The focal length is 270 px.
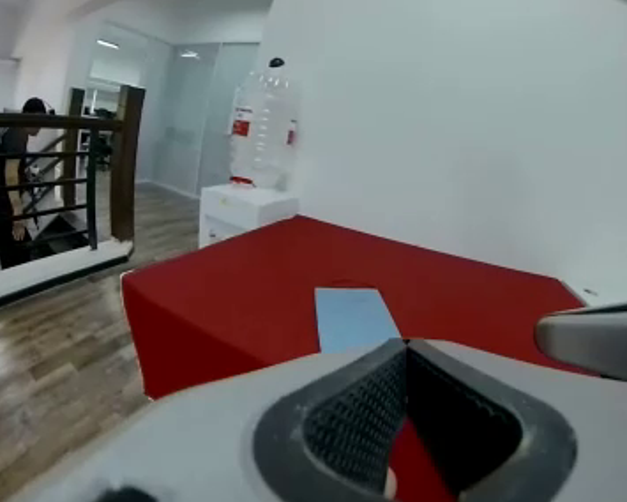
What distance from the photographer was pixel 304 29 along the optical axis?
1.017m

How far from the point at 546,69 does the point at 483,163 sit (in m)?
0.490

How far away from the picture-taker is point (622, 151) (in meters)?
0.541

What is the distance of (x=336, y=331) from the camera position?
0.495 metres

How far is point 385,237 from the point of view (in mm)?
1082

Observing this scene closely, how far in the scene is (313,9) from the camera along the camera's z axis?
3.207ft

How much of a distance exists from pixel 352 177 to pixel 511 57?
2.735 feet

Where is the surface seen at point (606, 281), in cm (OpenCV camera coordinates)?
(120.2, 19.2, 69.5)

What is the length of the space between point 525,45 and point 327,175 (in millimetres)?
1010

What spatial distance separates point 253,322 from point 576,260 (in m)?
1.179

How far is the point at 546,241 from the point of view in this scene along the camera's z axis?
78.8cm

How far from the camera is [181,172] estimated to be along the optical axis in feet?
14.066

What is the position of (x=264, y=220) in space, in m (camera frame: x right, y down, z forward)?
(-0.185, -0.112, 1.024)

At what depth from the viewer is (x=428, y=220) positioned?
98.5 centimetres

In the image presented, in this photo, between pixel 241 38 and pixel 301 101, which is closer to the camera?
pixel 301 101

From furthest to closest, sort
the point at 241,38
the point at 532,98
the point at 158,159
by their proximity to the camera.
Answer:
the point at 158,159 > the point at 241,38 > the point at 532,98

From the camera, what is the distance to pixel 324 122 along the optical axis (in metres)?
1.074

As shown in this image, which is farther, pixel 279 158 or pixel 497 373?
pixel 279 158

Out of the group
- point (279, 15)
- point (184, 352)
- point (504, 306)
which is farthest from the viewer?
point (279, 15)

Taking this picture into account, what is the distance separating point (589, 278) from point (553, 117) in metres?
0.711

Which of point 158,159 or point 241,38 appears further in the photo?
point 158,159

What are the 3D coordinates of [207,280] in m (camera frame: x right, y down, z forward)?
(-0.238, 0.067, 0.624)

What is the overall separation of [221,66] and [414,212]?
4.093 meters
